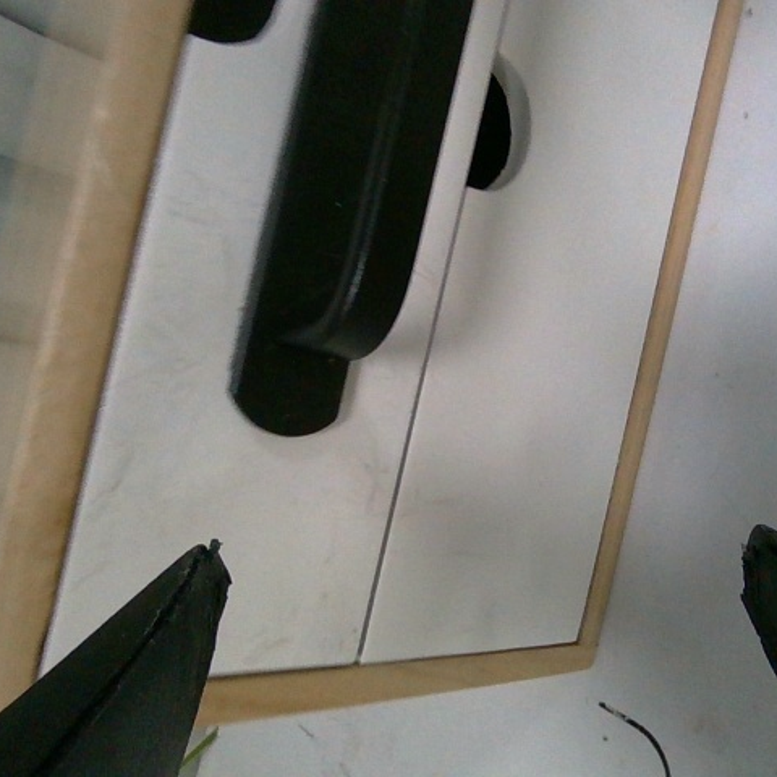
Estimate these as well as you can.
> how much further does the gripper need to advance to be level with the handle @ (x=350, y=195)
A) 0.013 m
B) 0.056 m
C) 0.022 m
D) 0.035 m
B
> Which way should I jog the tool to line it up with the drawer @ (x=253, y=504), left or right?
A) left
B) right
A
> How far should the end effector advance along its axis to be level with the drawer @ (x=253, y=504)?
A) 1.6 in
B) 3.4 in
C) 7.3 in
A
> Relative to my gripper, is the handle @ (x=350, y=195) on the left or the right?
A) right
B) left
B
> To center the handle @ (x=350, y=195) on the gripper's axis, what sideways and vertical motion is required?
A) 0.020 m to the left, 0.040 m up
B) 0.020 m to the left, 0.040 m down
A
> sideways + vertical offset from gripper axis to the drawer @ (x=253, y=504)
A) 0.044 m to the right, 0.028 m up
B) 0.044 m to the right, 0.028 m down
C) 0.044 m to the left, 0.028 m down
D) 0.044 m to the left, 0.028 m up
C
